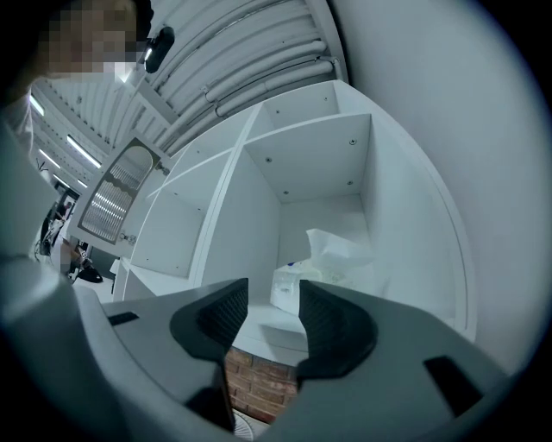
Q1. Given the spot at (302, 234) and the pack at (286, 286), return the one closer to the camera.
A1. The pack at (286, 286), I think.

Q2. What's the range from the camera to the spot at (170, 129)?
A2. 1020 mm.

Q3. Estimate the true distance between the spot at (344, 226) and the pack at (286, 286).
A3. Just about 257 mm.

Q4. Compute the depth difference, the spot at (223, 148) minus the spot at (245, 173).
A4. Looks like 349 mm.

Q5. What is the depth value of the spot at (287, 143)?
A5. The camera is 246 mm from the spot at (287, 143).

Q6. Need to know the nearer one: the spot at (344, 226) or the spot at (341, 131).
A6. The spot at (341, 131) is the nearer one.

